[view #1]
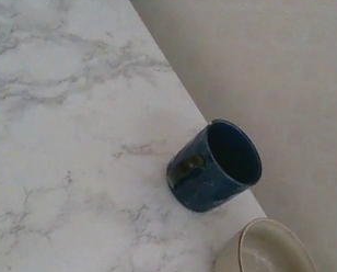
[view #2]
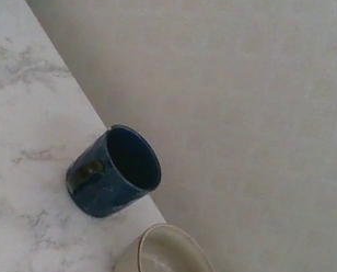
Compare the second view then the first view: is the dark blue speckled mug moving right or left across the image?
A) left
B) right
B) right
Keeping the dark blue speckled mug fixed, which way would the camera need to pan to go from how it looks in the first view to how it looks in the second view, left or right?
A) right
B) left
A) right
